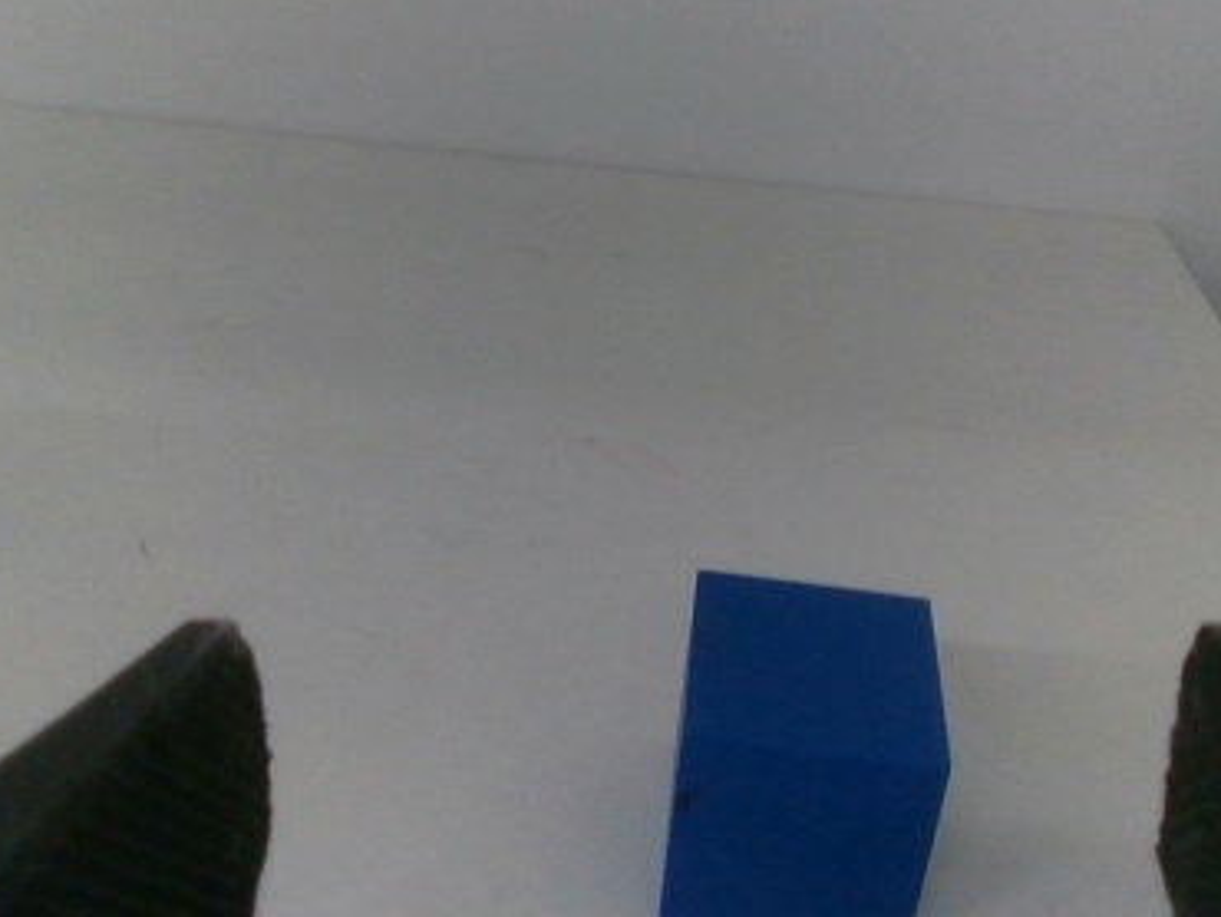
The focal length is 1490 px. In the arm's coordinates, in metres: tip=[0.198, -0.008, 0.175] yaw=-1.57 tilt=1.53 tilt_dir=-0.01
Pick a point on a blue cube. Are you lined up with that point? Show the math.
Blue cube: at (810, 747)
Where the gripper would land if lowered straight down: below the image
Error right in the image ≈ 0.029 m
Error up in the image ≈ 0.118 m
Image right, in the arm's axes = (cos(yaw), sin(yaw)) = (cos(-1.57), sin(-1.57)) = (0.001, -1.000)
Image up, in the arm's axes = (-sin(yaw), cos(yaw)) = (1.000, 0.001)
Move = error right × image right + error up × image up = 0.029 × (0.001, -1.000) + 0.118 × (1.000, 0.001) = (0.118, -0.029) m
Target = tip + move = (0.198, -0.008) + (0.118, -0.029) = (0.316, -0.037) m
Distance to move = √(0.118² + (-0.029)²) = 0.122 m
Lined up (within 0.02 m)? 0.122 ≥ 0.02, so no
